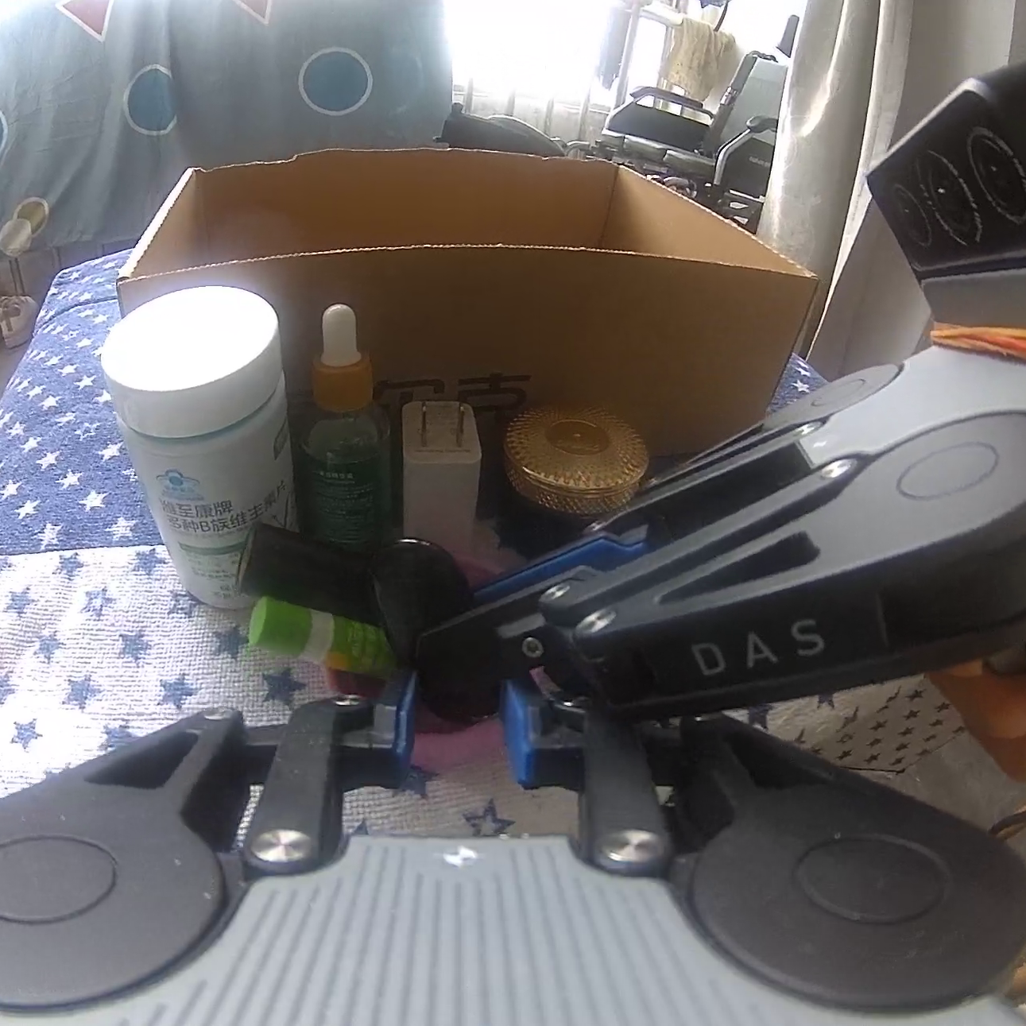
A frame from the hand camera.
Query: Is the gold jar narrower than 0.1 m or not? Reply YES or NO.
Result: YES
Query: i want the star-print cover seen at [56, 629] where the cardboard box seen at [454, 311] is. how far left/right, up/down and forward/back in camera terms?
Result: right 0.156 m; up 0.120 m; forward 0.018 m
Query: In the image, is the green tube down or up with respect to the green dropper bottle seen at [346, 462]?
Result: down
Query: Can you tell me if the star-print cover seen at [56, 629] is right or left of the green tube in this shot?
Result: left
Query: Please state how far the white vitamin bottle seen at [207, 454] has to travel left/right, up/down and forward/back, in directions relative to the camera, to get to the cardboard box seen at [454, 311].
Result: right 0.068 m; up 0.060 m; forward 0.058 m
Query: If you use the white vitamin bottle seen at [207, 454] as a reference, is the gold jar on the left or the right in the photo?
Result: right
